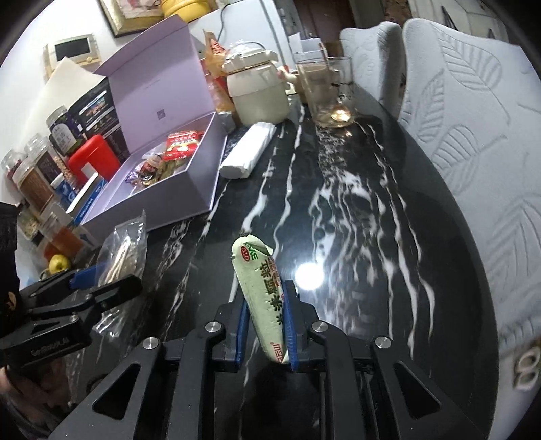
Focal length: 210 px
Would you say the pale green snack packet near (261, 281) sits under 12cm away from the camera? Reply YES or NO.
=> YES
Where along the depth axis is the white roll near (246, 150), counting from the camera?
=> Maybe 26.4cm.
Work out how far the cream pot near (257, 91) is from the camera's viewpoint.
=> 28.2cm or so.
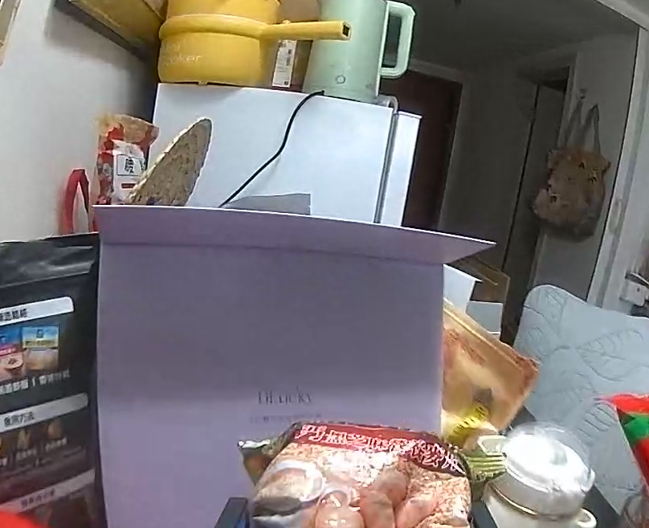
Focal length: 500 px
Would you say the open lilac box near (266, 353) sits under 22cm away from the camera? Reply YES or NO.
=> NO
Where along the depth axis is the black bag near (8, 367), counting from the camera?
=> Maybe 21.9cm.
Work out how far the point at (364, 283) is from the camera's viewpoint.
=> 31.2cm or so.
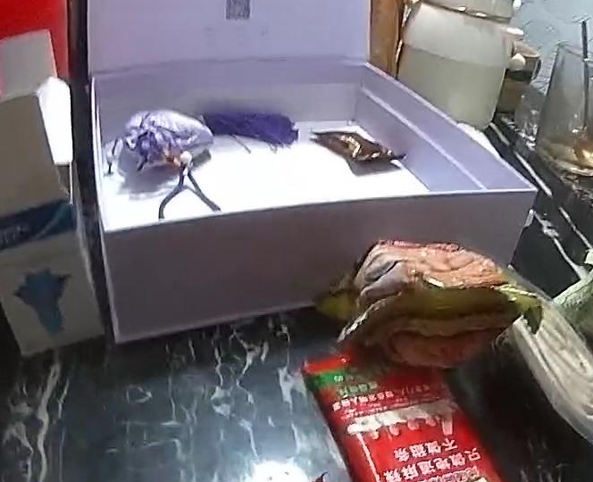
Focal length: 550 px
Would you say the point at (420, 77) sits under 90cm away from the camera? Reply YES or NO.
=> YES
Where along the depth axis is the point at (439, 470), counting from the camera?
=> Maybe 18.2cm.
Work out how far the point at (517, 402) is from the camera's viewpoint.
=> 22.6cm or so.
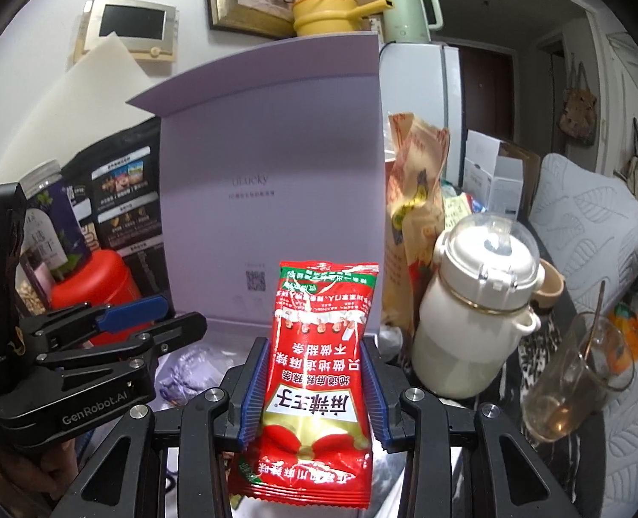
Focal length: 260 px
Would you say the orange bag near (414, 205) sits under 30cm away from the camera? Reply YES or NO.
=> YES
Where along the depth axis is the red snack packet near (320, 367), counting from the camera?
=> Maybe 10.8cm.
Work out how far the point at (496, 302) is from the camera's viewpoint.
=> 14.1cm or so.
